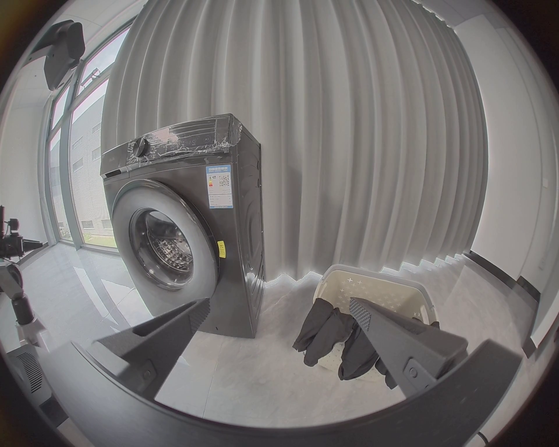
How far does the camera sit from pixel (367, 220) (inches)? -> I'd say 32.6 inches.
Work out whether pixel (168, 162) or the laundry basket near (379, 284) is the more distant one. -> That's the laundry basket near (379, 284).
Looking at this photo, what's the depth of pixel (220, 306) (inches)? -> Roughly 19.6 inches.
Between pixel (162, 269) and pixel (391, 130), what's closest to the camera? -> Pixel (162, 269) is the nearer one.
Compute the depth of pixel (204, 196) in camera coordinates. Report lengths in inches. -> Around 14.5 inches.
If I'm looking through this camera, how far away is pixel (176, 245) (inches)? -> Its depth is about 20.7 inches.
